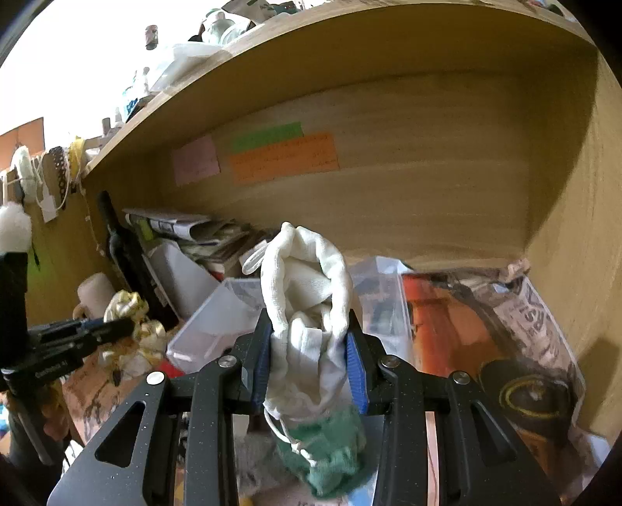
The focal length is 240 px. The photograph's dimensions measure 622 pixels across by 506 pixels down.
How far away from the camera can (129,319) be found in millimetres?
170

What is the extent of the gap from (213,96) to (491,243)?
0.442 metres

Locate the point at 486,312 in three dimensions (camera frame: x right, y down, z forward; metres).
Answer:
(0.257, 0.077, 0.263)

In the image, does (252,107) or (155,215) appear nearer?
(252,107)

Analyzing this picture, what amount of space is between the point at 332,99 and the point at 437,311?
13.67 inches

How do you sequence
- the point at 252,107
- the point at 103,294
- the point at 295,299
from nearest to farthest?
the point at 295,299, the point at 252,107, the point at 103,294

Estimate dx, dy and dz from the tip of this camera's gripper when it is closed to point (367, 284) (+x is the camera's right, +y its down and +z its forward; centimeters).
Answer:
(10.2, 0.6, 25.3)

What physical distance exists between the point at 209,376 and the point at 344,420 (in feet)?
0.513

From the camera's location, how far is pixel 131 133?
0.207 m

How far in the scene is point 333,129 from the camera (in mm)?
326

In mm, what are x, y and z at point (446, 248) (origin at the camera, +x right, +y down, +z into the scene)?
(229, -16, 342)

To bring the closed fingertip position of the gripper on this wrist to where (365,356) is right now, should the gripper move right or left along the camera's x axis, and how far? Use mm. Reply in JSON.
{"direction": "right", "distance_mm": 21}

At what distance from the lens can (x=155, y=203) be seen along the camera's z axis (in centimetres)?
51.7

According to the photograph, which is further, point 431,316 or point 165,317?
point 165,317

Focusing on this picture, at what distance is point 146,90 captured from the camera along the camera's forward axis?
0.655 feet

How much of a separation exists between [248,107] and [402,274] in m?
0.371

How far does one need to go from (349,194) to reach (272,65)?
0.238m

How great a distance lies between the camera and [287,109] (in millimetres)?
332

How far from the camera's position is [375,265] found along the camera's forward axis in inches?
15.66

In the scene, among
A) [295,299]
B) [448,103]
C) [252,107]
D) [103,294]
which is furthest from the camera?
[103,294]

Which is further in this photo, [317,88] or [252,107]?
[252,107]

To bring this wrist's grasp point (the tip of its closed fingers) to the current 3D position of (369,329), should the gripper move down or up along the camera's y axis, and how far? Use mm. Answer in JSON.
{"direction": "down", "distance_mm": 60}

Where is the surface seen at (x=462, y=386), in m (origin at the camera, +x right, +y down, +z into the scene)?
(0.051, 0.041, 0.057)

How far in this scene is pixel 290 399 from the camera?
0.098m

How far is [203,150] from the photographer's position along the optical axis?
0.425 meters

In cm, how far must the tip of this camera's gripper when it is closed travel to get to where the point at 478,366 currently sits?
22.5

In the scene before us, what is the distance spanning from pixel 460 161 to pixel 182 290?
1.623 feet
